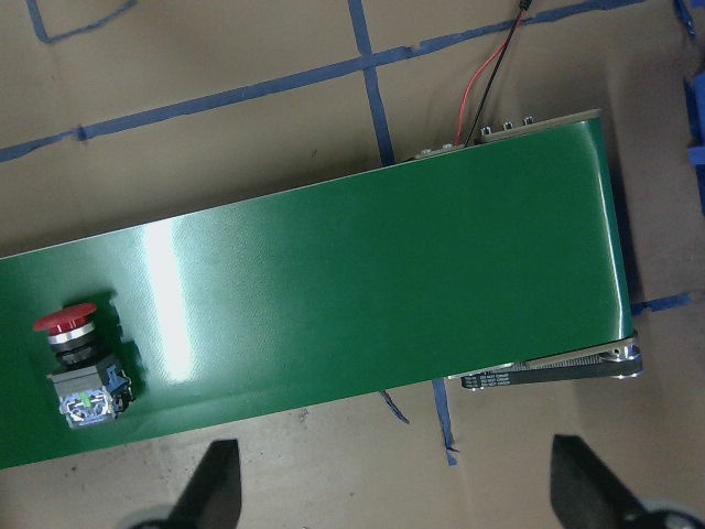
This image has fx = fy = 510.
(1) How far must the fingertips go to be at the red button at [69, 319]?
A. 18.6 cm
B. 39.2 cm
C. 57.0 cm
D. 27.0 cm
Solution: D
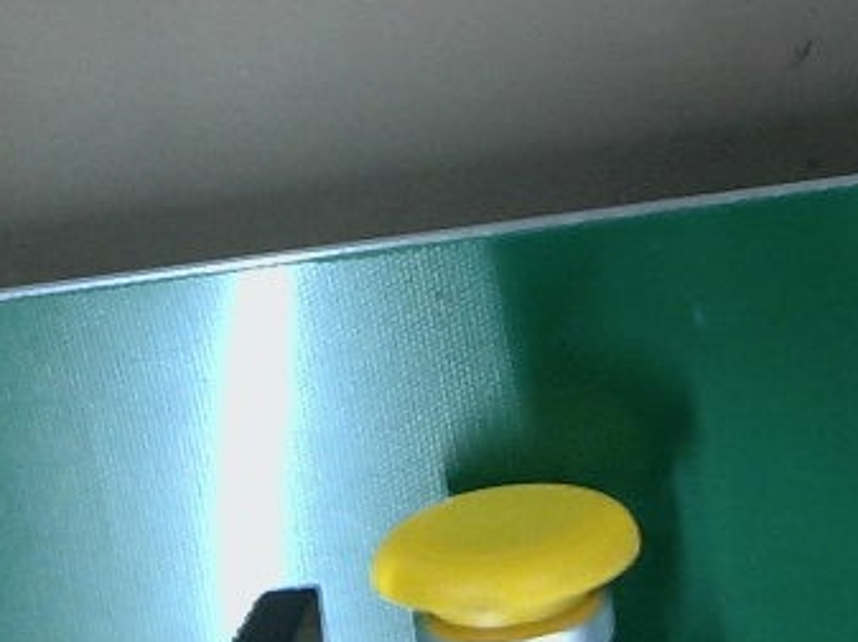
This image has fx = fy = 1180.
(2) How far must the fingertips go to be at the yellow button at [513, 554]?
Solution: 2.5 cm
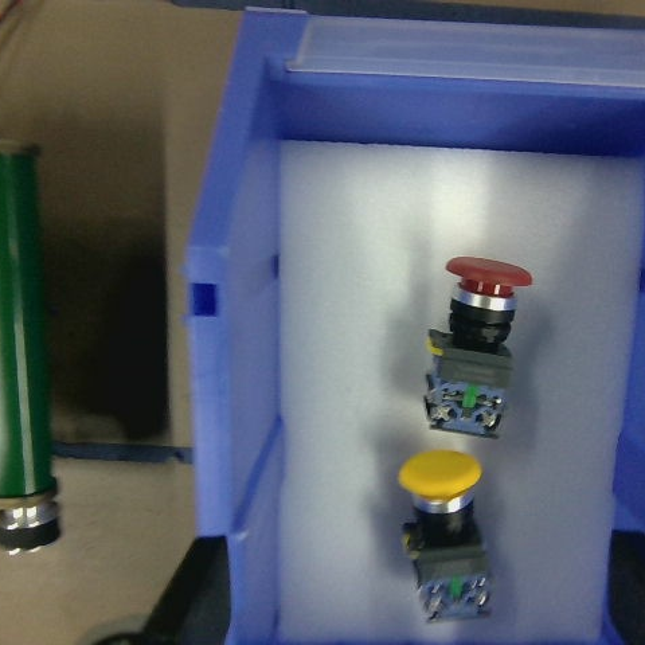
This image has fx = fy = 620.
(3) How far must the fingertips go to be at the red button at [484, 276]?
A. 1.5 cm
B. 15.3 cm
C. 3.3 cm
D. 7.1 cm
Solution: B
